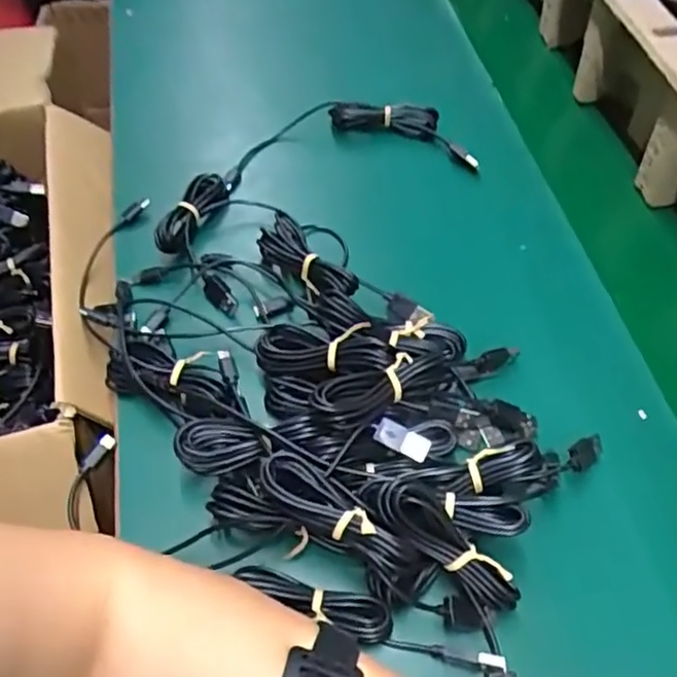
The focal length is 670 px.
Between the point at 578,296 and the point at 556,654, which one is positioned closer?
the point at 556,654

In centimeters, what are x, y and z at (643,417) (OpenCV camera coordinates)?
(19.4, 5.0, 42.6)

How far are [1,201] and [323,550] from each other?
1.611 feet

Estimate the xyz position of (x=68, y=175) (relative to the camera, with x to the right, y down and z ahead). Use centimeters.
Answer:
(-25.1, -15.1, 62.3)

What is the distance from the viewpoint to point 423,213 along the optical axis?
0.609 metres

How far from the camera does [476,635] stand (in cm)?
35.7

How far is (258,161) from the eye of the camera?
579 mm

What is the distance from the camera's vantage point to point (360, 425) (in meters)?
0.381

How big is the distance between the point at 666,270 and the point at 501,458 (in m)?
0.281

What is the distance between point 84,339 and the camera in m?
0.466

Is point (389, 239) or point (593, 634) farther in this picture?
point (389, 239)

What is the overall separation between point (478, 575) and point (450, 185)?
0.351 meters

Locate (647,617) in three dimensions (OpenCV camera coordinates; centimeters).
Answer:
(16.8, 15.2, 36.5)

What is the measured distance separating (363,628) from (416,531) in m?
0.055

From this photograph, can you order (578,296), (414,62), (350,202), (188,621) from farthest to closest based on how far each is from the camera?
(414,62) > (350,202) > (578,296) > (188,621)

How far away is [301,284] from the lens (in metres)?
0.478

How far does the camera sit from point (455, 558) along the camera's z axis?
34.1 centimetres

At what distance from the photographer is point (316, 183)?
60.2 cm

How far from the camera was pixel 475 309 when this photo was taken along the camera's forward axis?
0.625 m

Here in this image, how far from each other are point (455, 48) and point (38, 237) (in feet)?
2.272

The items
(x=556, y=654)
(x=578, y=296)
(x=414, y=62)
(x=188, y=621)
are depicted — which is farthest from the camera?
(x=414, y=62)

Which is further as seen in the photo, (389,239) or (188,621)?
(389,239)

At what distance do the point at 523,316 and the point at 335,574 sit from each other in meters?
0.303
